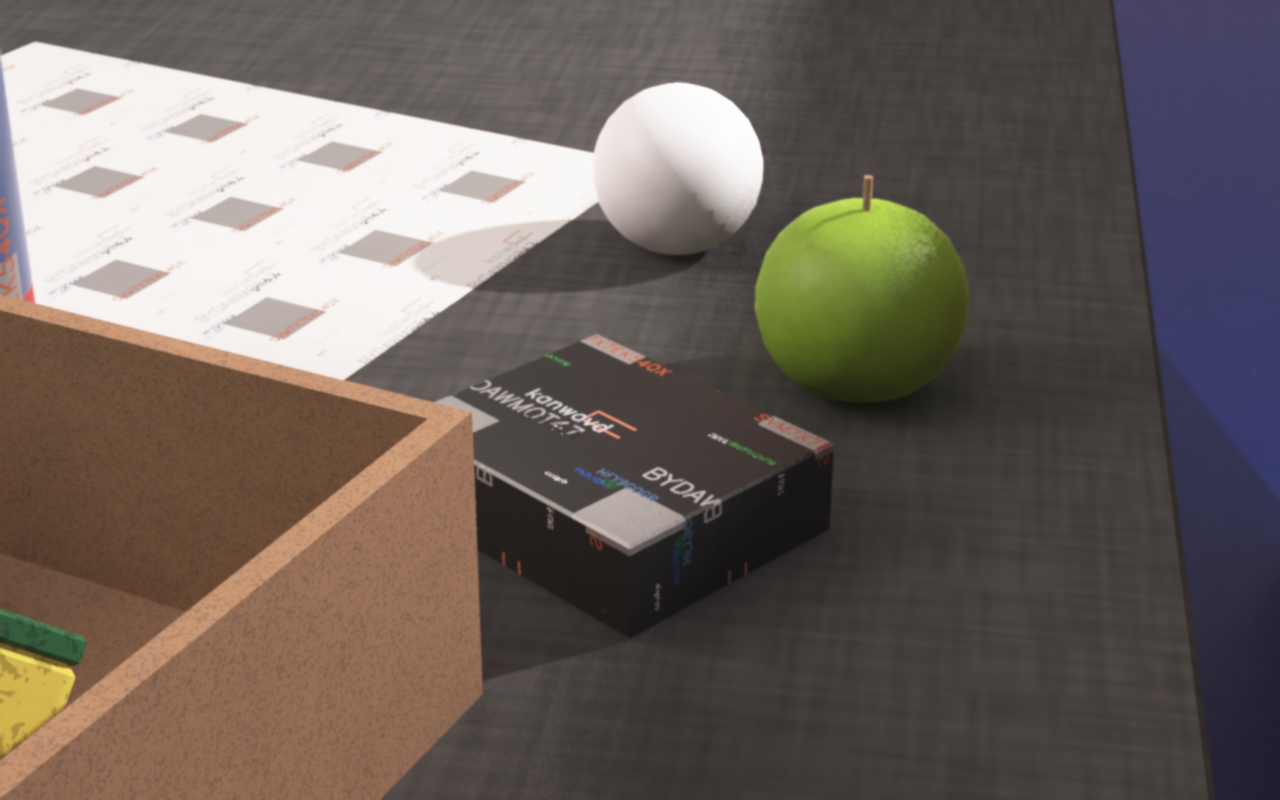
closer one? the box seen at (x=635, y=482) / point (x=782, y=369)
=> box seen at (x=635, y=482)
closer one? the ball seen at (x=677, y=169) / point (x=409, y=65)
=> ball seen at (x=677, y=169)
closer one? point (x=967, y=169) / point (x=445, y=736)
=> point (x=445, y=736)
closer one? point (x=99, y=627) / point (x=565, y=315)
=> point (x=99, y=627)
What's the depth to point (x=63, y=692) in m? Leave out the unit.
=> 0.421
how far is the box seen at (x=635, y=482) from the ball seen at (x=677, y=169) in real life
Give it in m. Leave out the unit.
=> 0.181
